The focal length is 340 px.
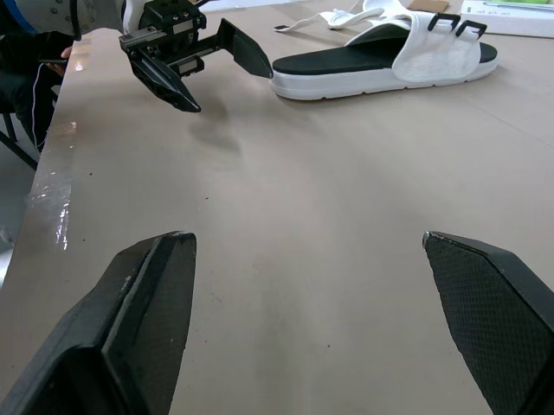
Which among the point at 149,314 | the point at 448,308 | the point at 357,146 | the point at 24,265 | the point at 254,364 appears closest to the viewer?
the point at 149,314

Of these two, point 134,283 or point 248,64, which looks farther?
point 248,64

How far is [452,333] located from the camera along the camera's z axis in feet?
0.288

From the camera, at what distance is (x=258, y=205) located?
8.87 inches

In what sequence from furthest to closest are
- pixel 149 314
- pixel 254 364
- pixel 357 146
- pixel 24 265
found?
1. pixel 357 146
2. pixel 24 265
3. pixel 254 364
4. pixel 149 314

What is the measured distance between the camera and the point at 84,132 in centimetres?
30.6

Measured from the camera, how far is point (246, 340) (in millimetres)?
151

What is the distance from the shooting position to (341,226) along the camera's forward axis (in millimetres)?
207

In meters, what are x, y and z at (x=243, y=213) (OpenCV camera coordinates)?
(-0.021, 0.004, 0.219)

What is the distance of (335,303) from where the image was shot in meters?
0.165

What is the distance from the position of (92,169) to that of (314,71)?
21.7 centimetres

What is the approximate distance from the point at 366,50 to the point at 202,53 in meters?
0.179

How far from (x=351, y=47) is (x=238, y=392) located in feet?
1.195

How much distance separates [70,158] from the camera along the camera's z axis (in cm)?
27.6

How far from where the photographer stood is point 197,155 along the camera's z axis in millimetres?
274

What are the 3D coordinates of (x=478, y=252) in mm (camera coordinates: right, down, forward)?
(46, 10, 77)

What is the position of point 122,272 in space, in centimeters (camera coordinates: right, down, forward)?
(-3.1, 1.3, 6.7)

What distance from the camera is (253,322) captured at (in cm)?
15.8

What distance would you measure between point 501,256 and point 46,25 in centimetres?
40.2

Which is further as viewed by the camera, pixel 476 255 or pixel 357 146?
pixel 357 146

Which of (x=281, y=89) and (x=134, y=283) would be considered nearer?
(x=134, y=283)

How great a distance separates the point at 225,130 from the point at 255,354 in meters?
0.209

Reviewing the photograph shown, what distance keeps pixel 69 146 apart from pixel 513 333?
329mm
